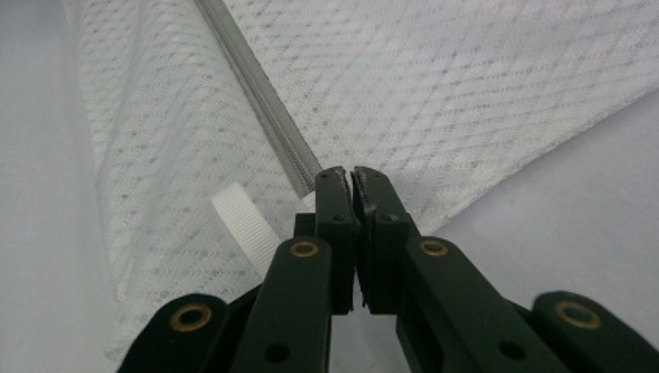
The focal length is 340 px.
Camera-to-pixel (x=336, y=98) range (centimeters)? Reply in plain English.
The distance from the camera to pixel (x=336, y=98) comes out to 13.4 cm.
How far do you reckon pixel (x=292, y=39) is from pixel (x=338, y=132) (centimeters)? Reply in plain English.
The actual distance between pixel (x=292, y=39) and pixel (x=338, y=132) is close to 5.6 cm.
What distance separates pixel (x=305, y=198) from the camera (centimeters)? Reply in plain English.
The estimated depth of pixel (x=305, y=198) from the camera is 10.5 cm.
Between pixel (x=305, y=198) and pixel (x=177, y=33), how far is it (centimeters)? Reply in plain English.
distance from pixel (x=177, y=33) to pixel (x=305, y=198) is roughly 11.0 cm
Less than 7 cm from the camera: is that where pixel (x=177, y=33) is?
nope
What's the 3D distance pixel (x=148, y=50) to pixel (x=389, y=296) (centimeters)? Reply in plain English.
The distance of pixel (x=148, y=50) from pixel (x=389, y=296) is about 15.7 cm.
Can you tell me which is farther away, pixel (x=292, y=39) or pixel (x=389, y=296)? Reply in plain English.
Of the two, pixel (x=292, y=39) and pixel (x=389, y=296), the farther is pixel (x=292, y=39).
